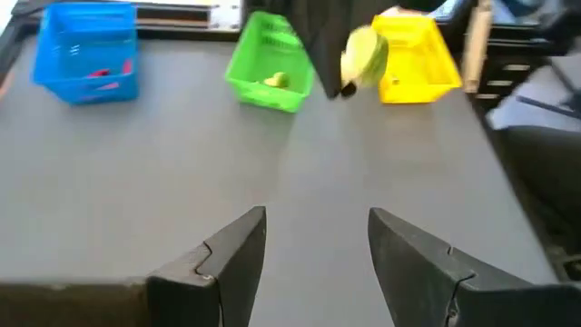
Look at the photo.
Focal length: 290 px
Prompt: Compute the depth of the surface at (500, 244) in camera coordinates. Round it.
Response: About 15 in.

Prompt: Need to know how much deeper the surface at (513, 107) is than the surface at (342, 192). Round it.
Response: About 49 in.

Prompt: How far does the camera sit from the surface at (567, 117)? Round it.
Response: About 65 in.

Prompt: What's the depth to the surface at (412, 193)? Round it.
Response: About 16 in.

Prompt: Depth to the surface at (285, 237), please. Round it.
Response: About 14 in.

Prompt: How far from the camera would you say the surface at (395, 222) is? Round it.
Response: About 3 in.

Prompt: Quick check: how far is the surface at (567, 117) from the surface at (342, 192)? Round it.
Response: About 78 in.

